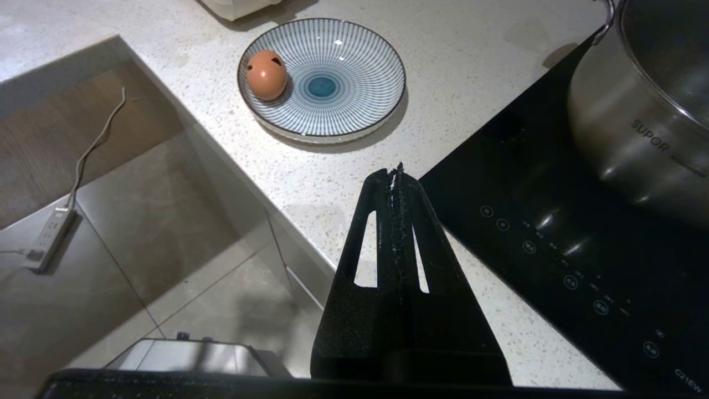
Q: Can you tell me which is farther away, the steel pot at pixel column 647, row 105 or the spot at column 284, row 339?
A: The spot at column 284, row 339
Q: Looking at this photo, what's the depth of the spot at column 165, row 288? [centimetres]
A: 110.8 centimetres
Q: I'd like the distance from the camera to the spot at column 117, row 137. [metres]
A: 1.315 metres
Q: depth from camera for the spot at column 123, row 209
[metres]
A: 1.233 metres
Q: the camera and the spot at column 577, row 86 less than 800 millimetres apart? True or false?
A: True
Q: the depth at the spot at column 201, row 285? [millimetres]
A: 1122 millimetres
